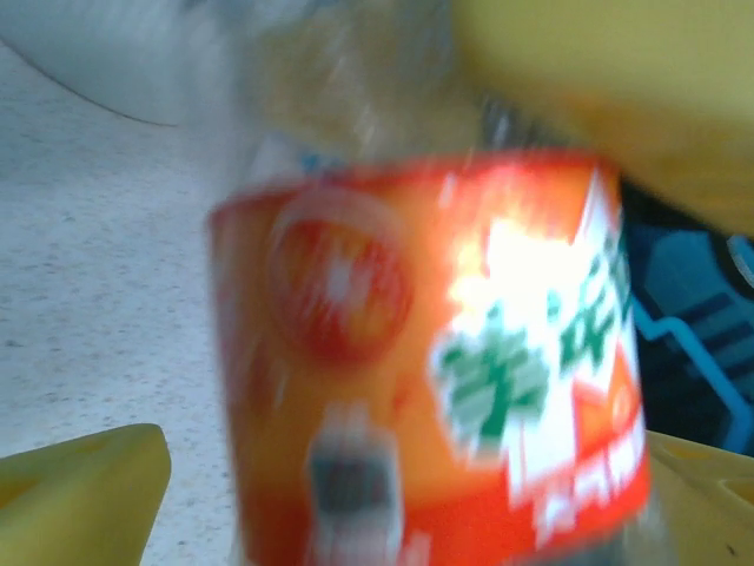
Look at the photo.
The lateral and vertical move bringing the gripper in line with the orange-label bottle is zero centimetres to the right and five centimetres up.
